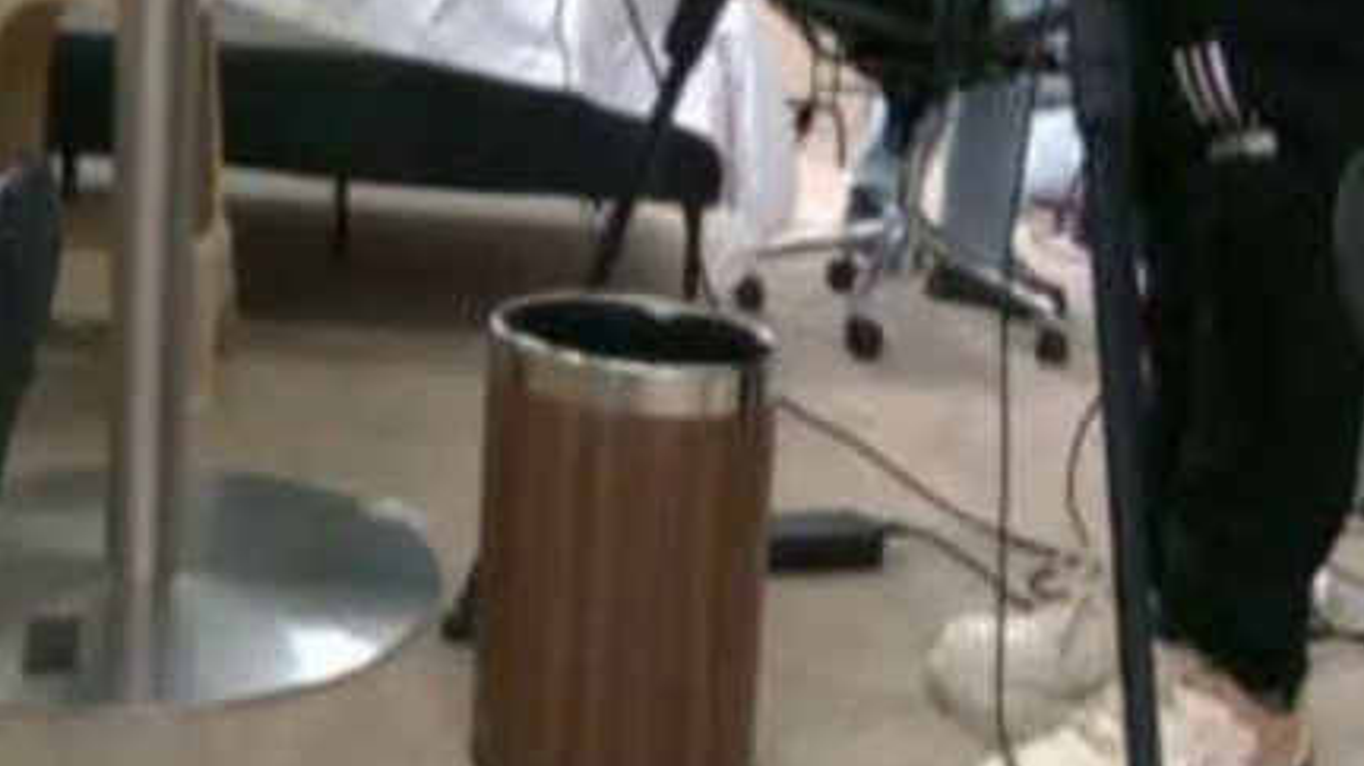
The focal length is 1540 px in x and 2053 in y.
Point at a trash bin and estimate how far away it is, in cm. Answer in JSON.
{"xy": [628, 403], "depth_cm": 104.6}
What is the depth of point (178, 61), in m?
1.375
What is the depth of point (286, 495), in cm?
163.3
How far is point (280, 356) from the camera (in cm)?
224.1
